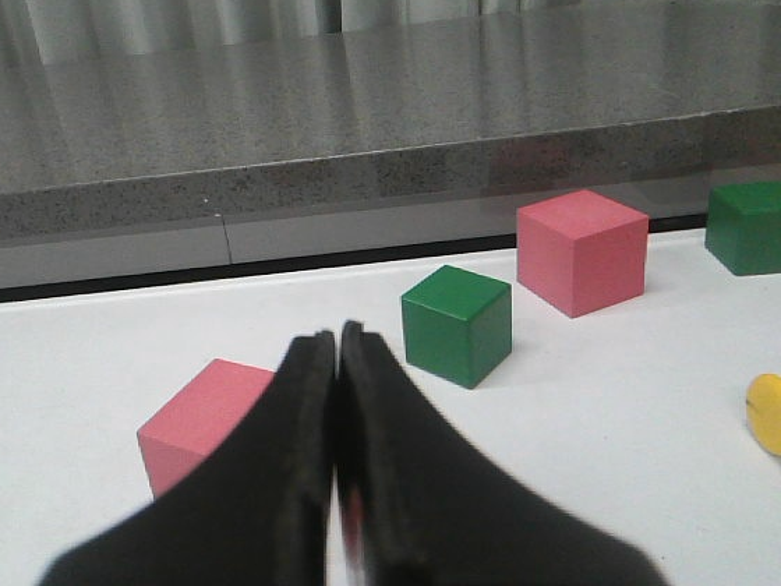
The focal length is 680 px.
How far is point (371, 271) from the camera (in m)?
0.548
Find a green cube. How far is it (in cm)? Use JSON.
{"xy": [456, 310], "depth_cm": 39.4}
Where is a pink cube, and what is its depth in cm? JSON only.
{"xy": [580, 240], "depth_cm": 43.6}
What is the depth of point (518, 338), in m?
0.446
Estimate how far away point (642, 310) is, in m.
0.458
